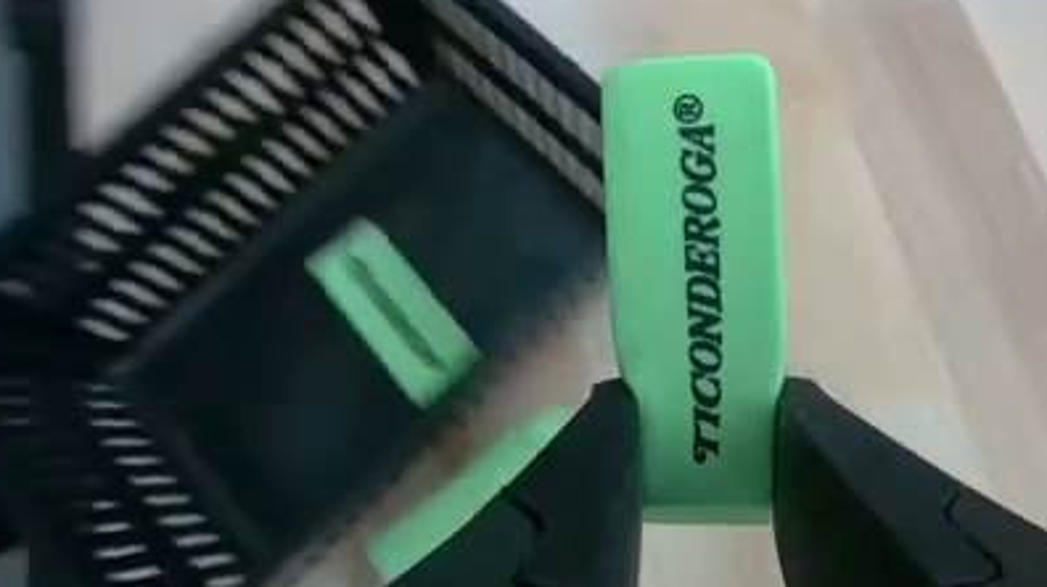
The photo shows the green block at 691,167, relative to the dark tray at 186,419, on the right.
depth from camera, the dark tray at 186,419 vs the green block at 691,167: farther
Toward the dark tray at 186,419, the green block at 691,167 must move in the image in this vertical direction: down.
